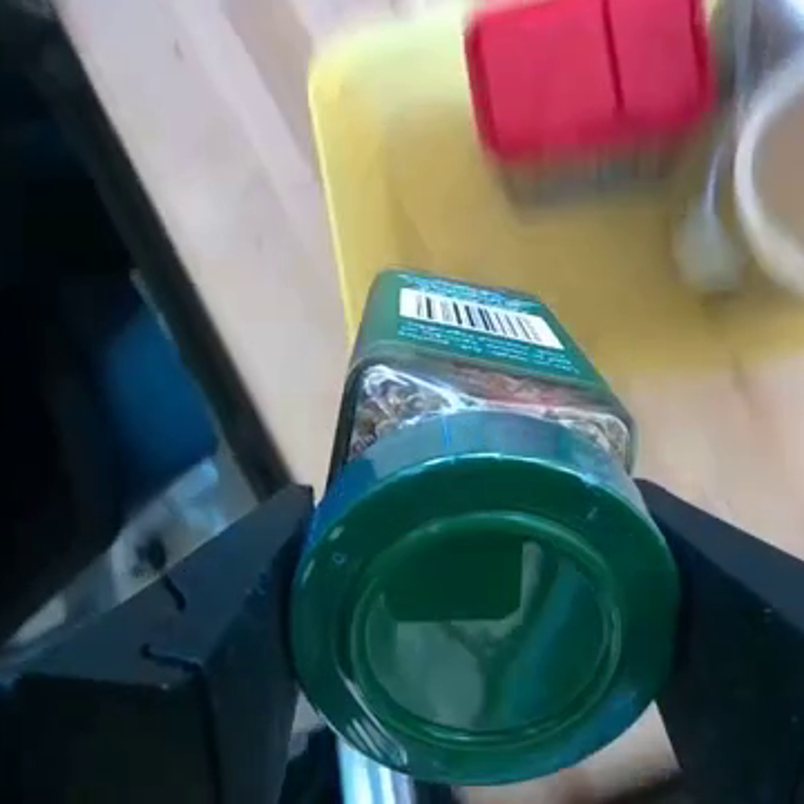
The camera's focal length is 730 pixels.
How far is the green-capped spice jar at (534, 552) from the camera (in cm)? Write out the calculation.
True size ≈ 4.1 cm
Edges: (325, 498), (678, 589)
Size in pixels = √((678 − 325)² + (589 − 498)²) = 365 px
Depth = focal length × true size ÷ size in pixels = 730 × 4.1 ÷ 365 = 8.2 cm
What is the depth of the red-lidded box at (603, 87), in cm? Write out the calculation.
True size ≈ 6.6 cm
Edges: (474, 104), (711, 73)
Size in pixels = √((711 − 474)² + (104 − 73)²) = 239 px
Depth = focal length × true size ÷ size in pixels = 730 × 6.6 ÷ 239 = 20.2 cm
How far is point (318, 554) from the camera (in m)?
0.080
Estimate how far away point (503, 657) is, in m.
0.087
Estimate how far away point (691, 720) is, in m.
0.082
